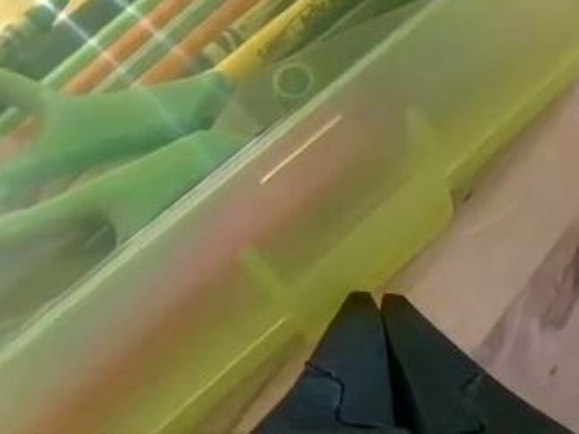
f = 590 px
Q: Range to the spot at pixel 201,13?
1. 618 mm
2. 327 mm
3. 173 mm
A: 3
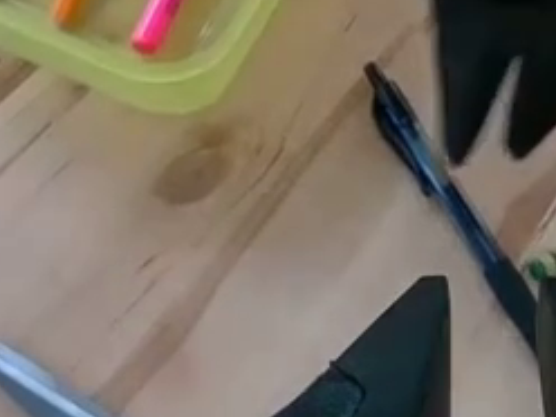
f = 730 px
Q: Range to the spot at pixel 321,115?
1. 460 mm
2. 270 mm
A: 2
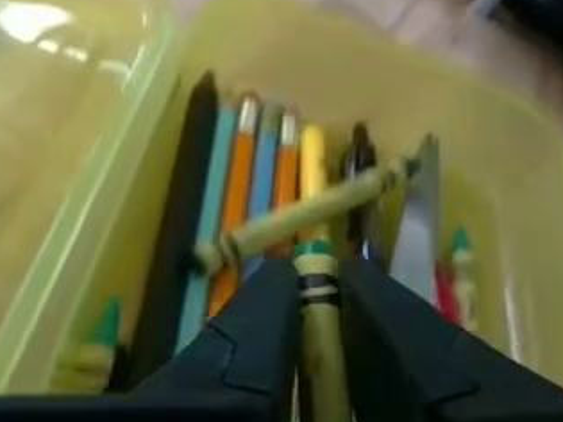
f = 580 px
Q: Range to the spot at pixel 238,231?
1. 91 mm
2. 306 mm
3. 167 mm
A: 3
